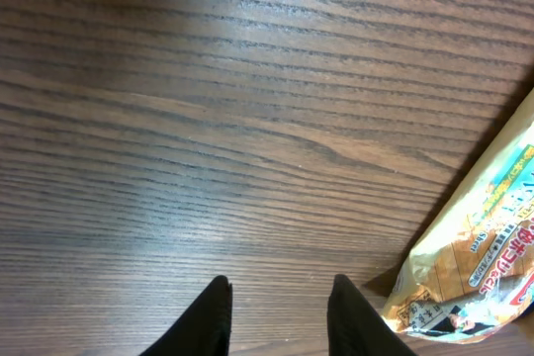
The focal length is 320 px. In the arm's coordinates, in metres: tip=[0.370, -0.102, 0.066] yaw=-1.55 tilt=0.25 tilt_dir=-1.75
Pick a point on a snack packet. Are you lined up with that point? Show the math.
Snack packet: at (500, 235)
Spot straight below the gripper: (236, 175)
Error right in the image ≈ 0.160 m
Error up in the image ≈ -0.050 m
Image right, in the arm's axes = (cos(yaw), sin(yaw)) = (cos(-1.55), sin(-1.55)) = (0.021, -1.000)
Image up, in the arm's axes = (-sin(yaw), cos(yaw)) = (1.000, 0.021)
Move = error right × image right + error up × image up = 0.160 × (0.021, -1.000) + (-0.050) × (1.000, 0.021) = (-0.047, -0.161) m
New position = tip + move = (0.370, -0.102) + (-0.047, -0.161) = (0.323, -0.263) m
Distance to move = √((-0.047)² + (-0.161)²) = 0.168 m
Lined up (within 0.02 m)? 0.168 ≥ 0.02, so no
